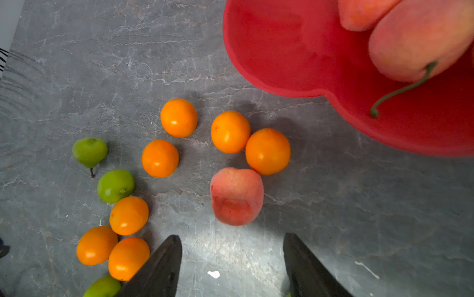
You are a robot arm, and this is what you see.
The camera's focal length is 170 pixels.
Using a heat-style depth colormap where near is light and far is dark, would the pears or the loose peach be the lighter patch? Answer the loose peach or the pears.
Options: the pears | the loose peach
the loose peach
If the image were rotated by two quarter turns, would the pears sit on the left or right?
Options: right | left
right
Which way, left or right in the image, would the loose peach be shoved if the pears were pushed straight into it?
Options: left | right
right
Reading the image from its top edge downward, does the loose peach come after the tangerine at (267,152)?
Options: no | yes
yes
